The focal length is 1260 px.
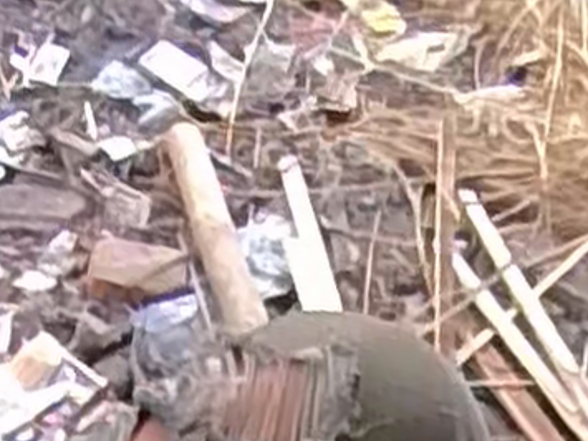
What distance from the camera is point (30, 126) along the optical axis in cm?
138.4

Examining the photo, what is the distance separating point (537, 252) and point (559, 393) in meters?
0.187

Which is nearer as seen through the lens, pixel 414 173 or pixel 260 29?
pixel 414 173

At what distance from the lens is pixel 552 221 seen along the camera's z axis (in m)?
1.347

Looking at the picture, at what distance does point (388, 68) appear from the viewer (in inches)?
61.92

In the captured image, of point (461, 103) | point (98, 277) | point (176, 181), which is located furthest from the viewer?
point (461, 103)

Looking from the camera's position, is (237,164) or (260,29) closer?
(237,164)

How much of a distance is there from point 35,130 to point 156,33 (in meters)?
0.245

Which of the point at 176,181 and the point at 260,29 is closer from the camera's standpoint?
the point at 176,181

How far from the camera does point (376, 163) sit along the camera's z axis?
4.550 feet

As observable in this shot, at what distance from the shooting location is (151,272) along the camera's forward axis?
1223 mm

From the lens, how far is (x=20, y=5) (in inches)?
60.41

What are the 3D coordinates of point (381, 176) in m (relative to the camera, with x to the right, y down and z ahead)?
(0.094, -0.048, 1.378)

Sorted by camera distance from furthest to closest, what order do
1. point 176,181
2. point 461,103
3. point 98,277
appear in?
point 461,103, point 176,181, point 98,277

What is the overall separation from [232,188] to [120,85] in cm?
20.7

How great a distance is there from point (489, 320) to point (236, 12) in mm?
576

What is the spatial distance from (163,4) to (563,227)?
59.2 centimetres

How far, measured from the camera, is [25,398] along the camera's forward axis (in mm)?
1096

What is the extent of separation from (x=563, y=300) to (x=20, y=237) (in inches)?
21.41

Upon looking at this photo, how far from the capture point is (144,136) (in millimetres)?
1388

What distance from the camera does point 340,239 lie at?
1354 millimetres

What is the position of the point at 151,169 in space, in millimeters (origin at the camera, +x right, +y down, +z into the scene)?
(-153, -54, 1348)

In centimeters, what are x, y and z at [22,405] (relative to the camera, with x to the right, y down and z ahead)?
(-23.7, 16.2, 109.4)
